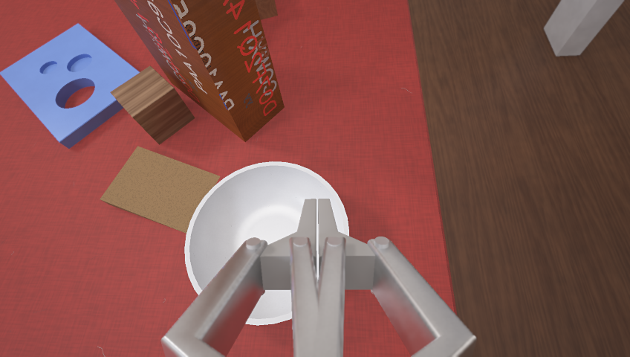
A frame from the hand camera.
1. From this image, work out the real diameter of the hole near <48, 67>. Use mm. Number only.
17
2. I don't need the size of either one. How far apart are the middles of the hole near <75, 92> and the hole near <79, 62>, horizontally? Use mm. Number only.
41
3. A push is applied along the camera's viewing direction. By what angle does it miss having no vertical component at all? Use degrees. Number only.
62
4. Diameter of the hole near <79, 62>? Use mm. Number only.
25
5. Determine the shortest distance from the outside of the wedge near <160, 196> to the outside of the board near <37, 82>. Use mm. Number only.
59
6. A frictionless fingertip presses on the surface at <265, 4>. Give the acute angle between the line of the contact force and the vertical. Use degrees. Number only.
90
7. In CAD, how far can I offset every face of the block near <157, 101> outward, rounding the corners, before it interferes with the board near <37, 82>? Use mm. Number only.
25
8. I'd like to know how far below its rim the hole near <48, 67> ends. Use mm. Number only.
4
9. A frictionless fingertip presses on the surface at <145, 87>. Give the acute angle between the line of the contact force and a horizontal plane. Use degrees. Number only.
90
